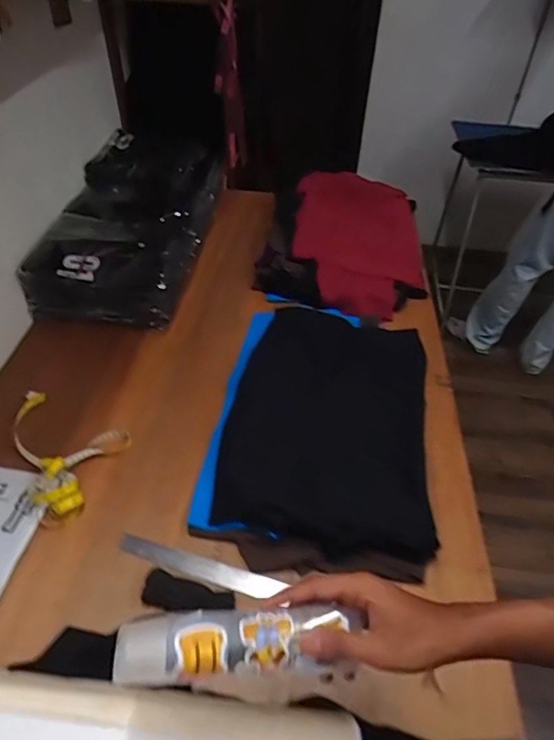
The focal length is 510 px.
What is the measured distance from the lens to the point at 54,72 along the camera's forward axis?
3.878ft

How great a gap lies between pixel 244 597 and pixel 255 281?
0.74 m

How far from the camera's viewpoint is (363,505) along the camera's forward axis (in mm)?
801

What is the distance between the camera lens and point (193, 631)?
0.39 metres

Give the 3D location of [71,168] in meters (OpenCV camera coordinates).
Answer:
(-0.506, -0.495, 1.245)

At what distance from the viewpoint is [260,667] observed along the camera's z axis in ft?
1.30

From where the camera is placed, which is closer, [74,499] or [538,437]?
[74,499]

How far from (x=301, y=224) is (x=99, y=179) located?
0.53m

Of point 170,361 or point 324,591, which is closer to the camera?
point 324,591

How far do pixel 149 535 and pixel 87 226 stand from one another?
0.75 meters

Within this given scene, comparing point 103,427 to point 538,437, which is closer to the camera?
point 103,427

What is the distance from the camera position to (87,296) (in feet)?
3.43

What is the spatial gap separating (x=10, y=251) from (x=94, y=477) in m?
0.60

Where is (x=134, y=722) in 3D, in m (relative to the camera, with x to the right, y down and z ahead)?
(-0.132, 0.326, 0.468)

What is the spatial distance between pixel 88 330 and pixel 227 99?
773mm

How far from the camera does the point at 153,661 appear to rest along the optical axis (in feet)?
1.23

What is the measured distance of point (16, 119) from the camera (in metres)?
1.10

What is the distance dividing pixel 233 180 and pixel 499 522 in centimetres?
144.8

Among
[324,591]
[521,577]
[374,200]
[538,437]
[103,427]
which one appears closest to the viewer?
[324,591]

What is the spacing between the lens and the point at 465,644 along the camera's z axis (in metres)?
0.40

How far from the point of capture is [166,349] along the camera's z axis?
1050 millimetres

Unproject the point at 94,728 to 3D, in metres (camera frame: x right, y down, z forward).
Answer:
(-0.167, 0.328, 0.463)

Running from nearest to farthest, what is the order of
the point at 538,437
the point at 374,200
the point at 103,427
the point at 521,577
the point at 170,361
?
the point at 103,427 < the point at 170,361 < the point at 374,200 < the point at 521,577 < the point at 538,437
